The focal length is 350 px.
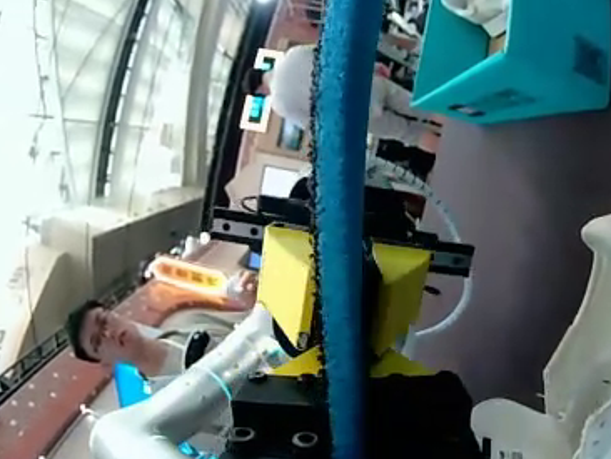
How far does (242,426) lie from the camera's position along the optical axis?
74 mm

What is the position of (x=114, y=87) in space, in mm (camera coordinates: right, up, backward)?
(-3448, 2390, -5173)

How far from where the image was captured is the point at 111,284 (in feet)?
17.445

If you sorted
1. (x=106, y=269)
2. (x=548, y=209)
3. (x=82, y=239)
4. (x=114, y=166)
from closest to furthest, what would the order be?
(x=548, y=209), (x=82, y=239), (x=106, y=269), (x=114, y=166)

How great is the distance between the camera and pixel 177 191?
7.159 metres

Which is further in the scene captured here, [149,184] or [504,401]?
[149,184]

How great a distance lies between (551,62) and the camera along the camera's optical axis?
23.8cm

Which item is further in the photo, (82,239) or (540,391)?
(82,239)

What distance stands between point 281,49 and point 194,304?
524.5 centimetres

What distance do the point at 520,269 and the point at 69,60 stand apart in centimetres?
613.3

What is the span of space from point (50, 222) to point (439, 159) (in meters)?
5.788

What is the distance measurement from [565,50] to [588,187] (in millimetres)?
146

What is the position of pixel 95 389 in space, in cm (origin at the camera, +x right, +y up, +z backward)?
(-215.1, -160.5, -281.3)

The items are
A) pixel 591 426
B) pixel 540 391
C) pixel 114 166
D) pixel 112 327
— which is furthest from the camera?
pixel 114 166

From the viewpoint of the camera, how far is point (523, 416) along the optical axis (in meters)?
0.170

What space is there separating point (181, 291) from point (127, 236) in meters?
1.609

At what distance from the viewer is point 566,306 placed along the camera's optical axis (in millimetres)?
287

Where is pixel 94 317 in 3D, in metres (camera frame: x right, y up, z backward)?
(-0.655, -0.274, -0.918)

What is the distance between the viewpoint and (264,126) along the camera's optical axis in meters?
7.143

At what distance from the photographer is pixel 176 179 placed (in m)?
7.161

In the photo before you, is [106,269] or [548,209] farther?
[106,269]

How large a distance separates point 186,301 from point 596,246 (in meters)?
5.167

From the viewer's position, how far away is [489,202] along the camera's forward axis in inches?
20.11
